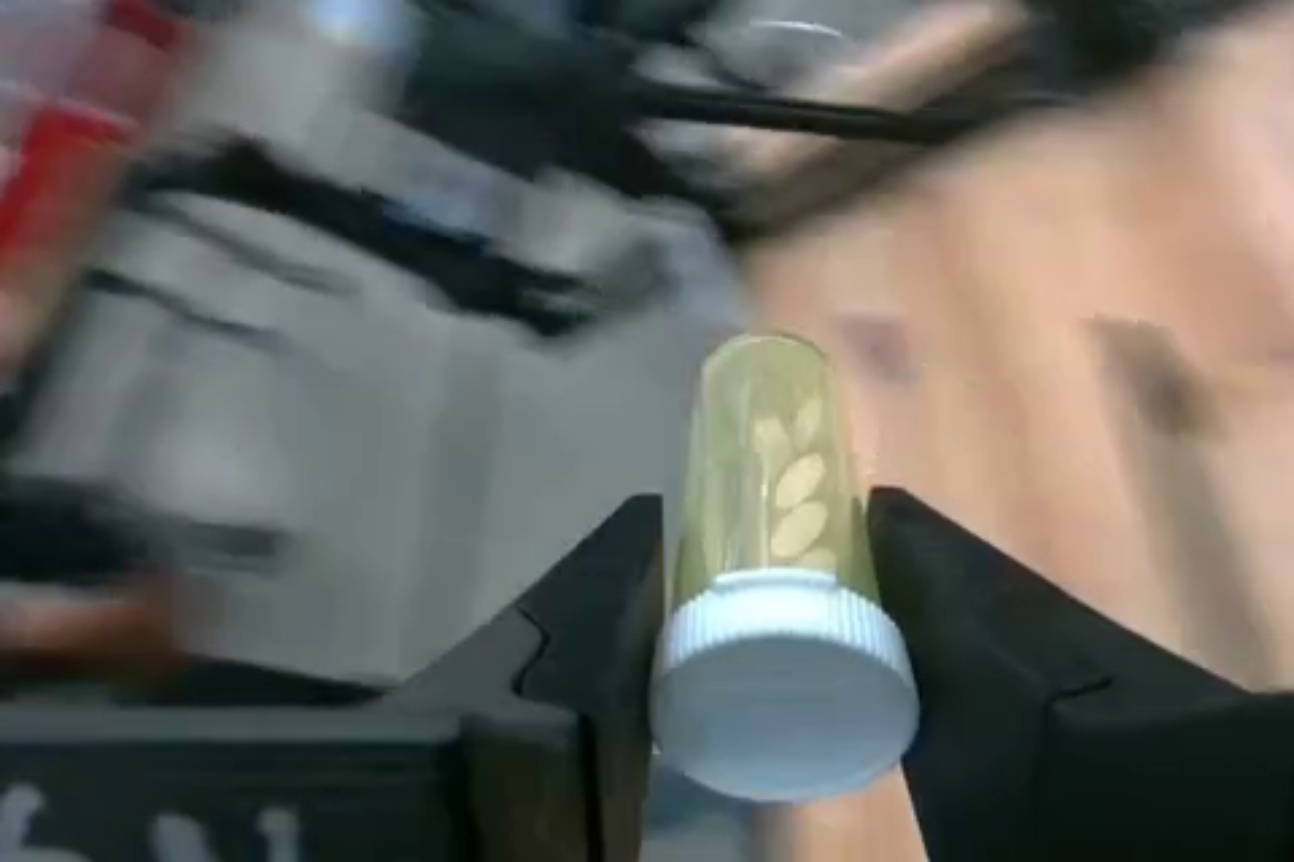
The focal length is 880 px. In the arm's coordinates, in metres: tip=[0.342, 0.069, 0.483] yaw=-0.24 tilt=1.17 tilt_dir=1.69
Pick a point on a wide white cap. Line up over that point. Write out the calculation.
Wide white cap: at (785, 709)
Where the gripper would land: (756, 532)
Error right in the picture ≈ 0.008 m
Error up in the picture ≈ -0.026 m
Picture right, in the arm's axes = (cos(yaw), sin(yaw)) = (cos(-0.24), sin(-0.24)) = (0.971, -0.238)
Picture up, in the arm's axes = (-sin(yaw), cos(yaw)) = (0.238, 0.971)
Move = error right * picture right + error up * picture up = 0.008 * (0.971, -0.238) + (-0.026) * (0.238, 0.971) = (0.002, -0.027) m
New position = tip + move = (0.342, 0.069) + (0.002, -0.027) = (0.344, 0.042) m
Length of the move = sqrt(0.002^2 + (-0.027)^2) = 0.027 m
Already lined up (within 0.02 m)? 0.027 >= 0.02, so no
